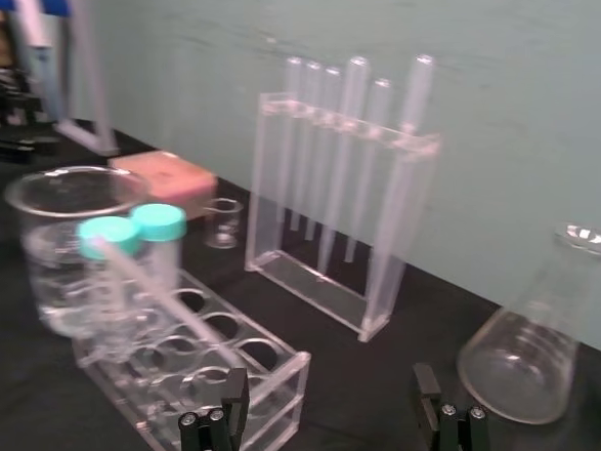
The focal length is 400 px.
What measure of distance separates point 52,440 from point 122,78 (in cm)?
122.6

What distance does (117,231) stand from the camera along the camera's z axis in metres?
0.25

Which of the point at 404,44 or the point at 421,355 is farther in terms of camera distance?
the point at 404,44

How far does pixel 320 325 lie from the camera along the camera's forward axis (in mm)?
379

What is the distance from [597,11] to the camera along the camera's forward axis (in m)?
0.52

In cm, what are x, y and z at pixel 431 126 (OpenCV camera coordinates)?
(22.6, -17.0, 69.6)

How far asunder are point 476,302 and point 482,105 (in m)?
0.35

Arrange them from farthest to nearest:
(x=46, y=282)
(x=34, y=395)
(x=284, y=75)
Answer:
1. (x=284, y=75)
2. (x=46, y=282)
3. (x=34, y=395)

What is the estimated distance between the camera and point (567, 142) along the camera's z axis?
22.71 inches

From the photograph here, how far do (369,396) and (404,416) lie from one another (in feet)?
0.10

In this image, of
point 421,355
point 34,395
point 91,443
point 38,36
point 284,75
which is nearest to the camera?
point 91,443

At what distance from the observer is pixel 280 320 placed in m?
0.38

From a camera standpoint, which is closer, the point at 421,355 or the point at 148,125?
the point at 421,355

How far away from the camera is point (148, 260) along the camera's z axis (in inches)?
10.88

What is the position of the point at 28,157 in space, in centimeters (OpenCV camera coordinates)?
(-26.3, -6.6, 39.1)

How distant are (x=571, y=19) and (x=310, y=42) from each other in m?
0.44

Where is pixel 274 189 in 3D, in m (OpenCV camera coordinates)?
(-0.026, -0.037, 0.414)

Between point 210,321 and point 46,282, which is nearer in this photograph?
point 46,282

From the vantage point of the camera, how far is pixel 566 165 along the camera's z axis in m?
0.58

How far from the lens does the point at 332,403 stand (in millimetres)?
302

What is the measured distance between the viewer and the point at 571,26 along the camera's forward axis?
54.1cm

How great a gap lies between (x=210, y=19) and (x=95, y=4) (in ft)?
1.73

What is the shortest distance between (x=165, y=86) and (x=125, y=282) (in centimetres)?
100.0
